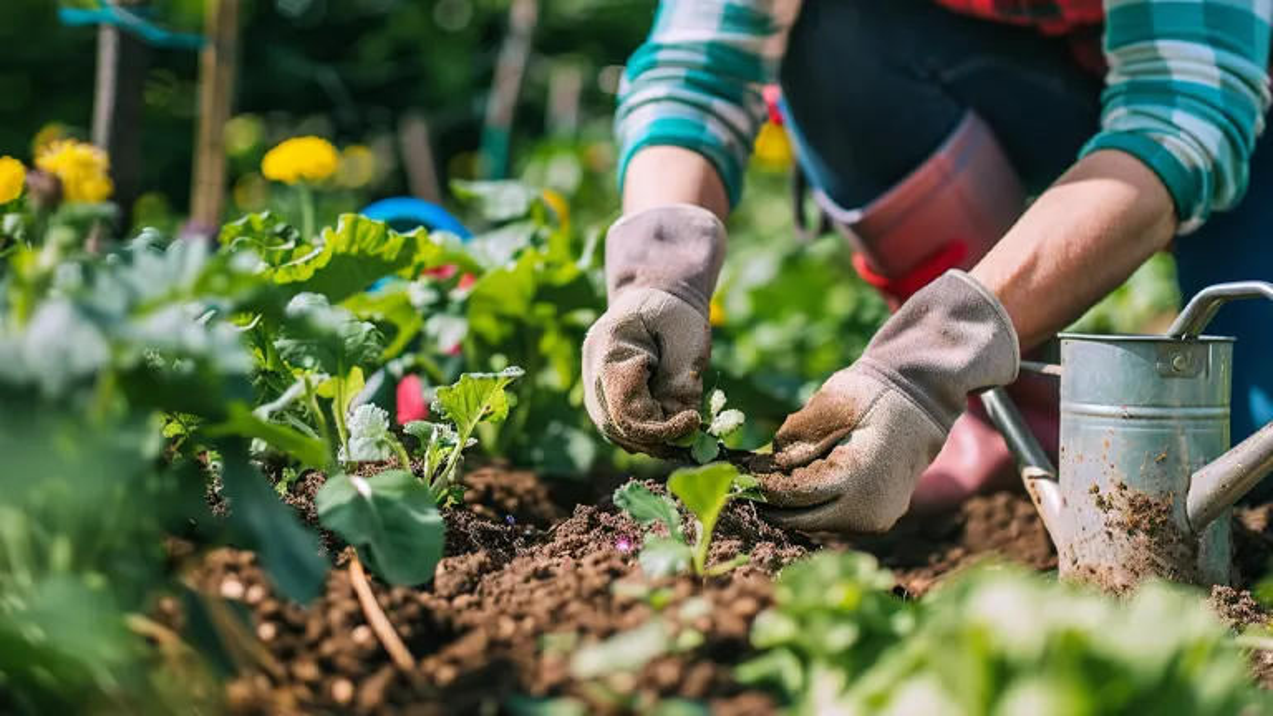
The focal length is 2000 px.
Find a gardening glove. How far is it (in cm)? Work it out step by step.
Location: (889, 410)
Opposite edges: (783, 526), (992, 294)
Size in pixels = sqrt((992 - 783)^2 + (526 - 294)^2) = 312 px
Actual size: about 19.0 cm
Depth = focal length * actual size / size in pixels = 2000 * 19.0 / 312 = 121.8 cm
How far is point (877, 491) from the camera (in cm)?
120.9
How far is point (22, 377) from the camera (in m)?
0.893
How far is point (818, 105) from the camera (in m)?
1.600
